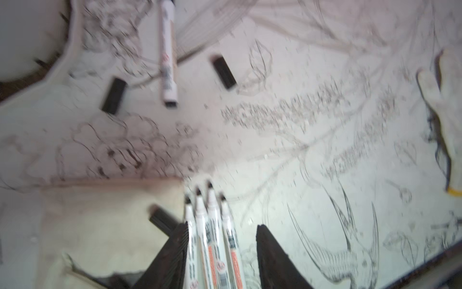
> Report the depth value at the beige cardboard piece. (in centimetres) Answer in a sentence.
Its depth is about 15.9 cm.
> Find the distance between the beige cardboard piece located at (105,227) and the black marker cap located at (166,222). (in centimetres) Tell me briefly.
Estimated: 5.8 cm.
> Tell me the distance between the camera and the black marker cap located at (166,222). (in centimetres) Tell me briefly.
Estimated at 16.6 cm.
